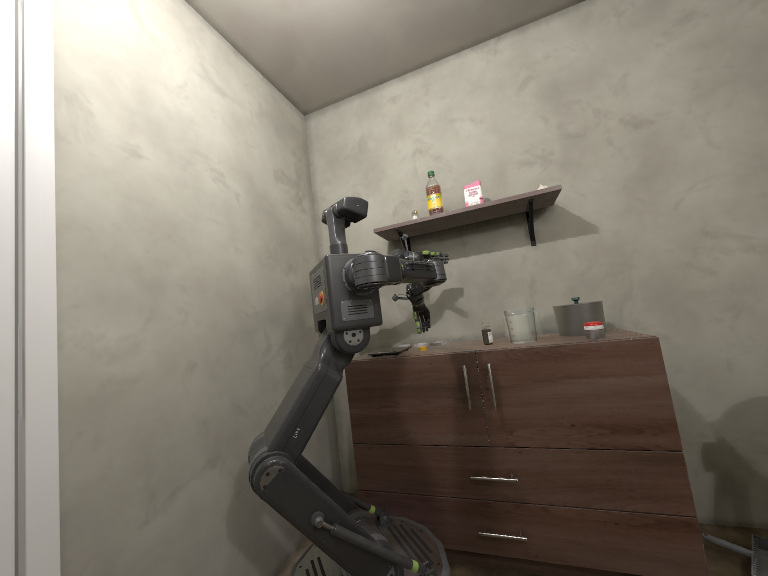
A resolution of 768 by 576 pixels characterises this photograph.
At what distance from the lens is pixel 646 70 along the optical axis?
4.790 ft

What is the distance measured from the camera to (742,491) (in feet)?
4.15

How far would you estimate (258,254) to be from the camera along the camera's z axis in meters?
1.52

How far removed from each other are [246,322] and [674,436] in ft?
5.40

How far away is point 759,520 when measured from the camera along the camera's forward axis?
1.24 m

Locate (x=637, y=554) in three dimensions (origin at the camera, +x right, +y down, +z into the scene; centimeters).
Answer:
(84.1, 88.4, 102.0)

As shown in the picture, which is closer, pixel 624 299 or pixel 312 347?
pixel 624 299

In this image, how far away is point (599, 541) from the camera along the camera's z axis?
41.66 inches

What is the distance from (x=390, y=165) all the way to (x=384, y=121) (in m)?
0.29

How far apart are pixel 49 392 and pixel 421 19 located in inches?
80.42

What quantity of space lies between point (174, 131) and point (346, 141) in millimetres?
1064

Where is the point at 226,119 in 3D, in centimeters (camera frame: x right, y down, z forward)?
(-74.8, -80.1, 146.1)

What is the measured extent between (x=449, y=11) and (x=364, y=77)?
1.880 ft

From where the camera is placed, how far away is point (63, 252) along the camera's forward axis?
83.0cm

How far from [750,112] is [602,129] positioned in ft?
1.76

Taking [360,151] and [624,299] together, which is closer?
[624,299]

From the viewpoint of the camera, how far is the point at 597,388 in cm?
108.4

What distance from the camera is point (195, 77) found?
1.33 m

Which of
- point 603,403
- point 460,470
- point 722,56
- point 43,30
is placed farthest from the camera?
point 722,56

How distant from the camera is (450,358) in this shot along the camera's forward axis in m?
1.27

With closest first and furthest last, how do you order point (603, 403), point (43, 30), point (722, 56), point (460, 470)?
point (43, 30), point (603, 403), point (460, 470), point (722, 56)

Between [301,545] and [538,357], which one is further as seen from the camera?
[301,545]

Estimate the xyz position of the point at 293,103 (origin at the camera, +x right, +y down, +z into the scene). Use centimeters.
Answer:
(-59.6, -121.5, 202.4)
